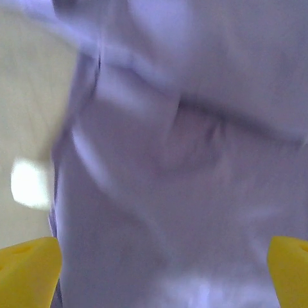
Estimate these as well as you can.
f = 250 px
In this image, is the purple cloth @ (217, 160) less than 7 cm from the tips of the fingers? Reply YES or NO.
NO
